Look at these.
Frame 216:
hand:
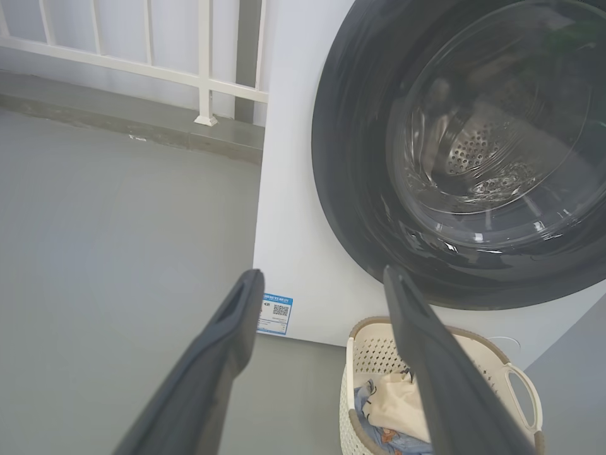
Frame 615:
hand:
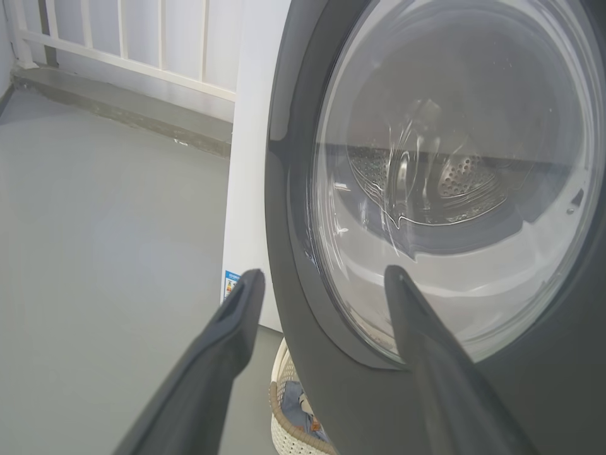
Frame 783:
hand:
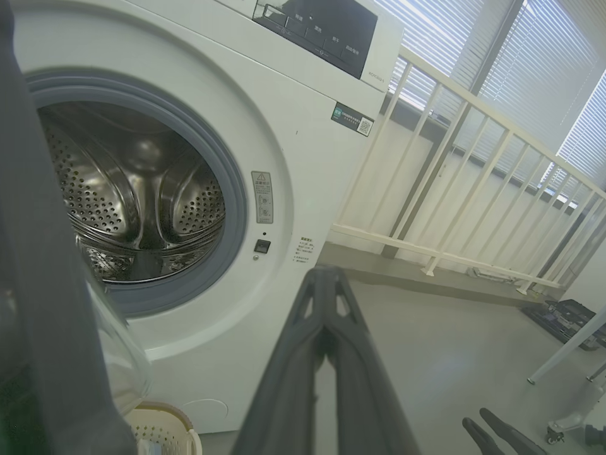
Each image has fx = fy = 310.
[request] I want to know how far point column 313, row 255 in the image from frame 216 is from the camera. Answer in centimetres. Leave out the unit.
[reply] 46.0
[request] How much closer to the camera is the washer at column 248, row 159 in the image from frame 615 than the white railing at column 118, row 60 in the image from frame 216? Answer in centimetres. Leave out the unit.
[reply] 56.3
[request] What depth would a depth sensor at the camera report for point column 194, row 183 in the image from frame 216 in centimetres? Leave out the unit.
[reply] 97.5
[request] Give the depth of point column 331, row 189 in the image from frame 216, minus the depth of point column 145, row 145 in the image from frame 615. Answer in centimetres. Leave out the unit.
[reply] -84.1
